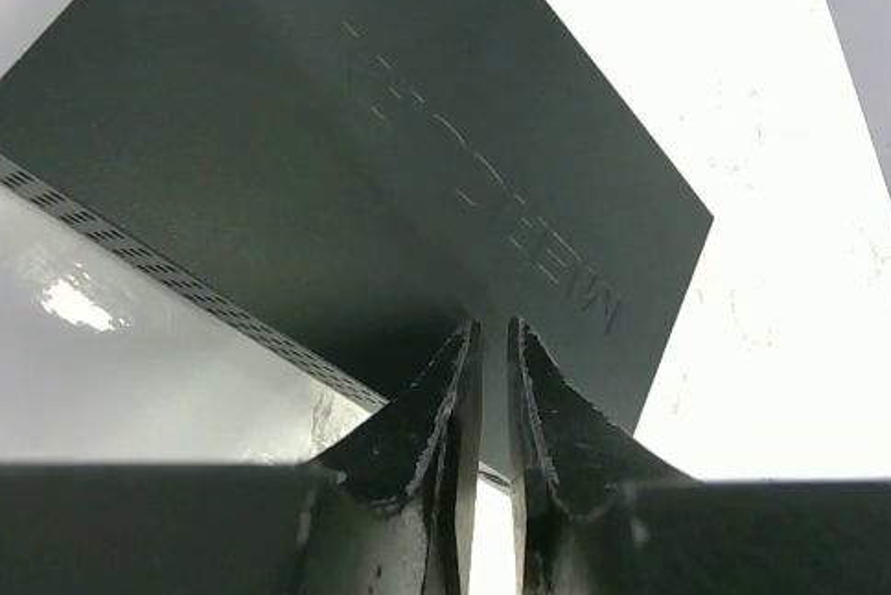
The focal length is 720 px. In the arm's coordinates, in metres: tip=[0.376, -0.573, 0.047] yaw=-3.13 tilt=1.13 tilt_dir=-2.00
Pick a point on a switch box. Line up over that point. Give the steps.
Switch box: pixel (323, 116)
Going straight down, the gripper lands at: (400, 333)
Gap right in the image ≈ -0.037 m
Gap up in the image ≈ 0.041 m
Image right, in the arm's axes = (cos(yaw), sin(yaw)) = (cos(-3.13), sin(-3.13)) = (-1.000, -0.012)
Image up, in the arm's axes = (-sin(yaw), cos(yaw)) = (0.012, -1.000)
Move = gap right · image right + gap up · image up = -0.037 · (-1.000, -0.012) + 0.041 · (0.012, -1.000) = (0.037, -0.041) m
New position = tip + move = (0.376, -0.573) + (0.037, -0.041) = (0.413, -0.614) m
Distance to move = √(0.037² + (-0.041)²) = 0.055 m
Lined up before moving (within 0.02 m)? 0.055 ≥ 0.02, so no
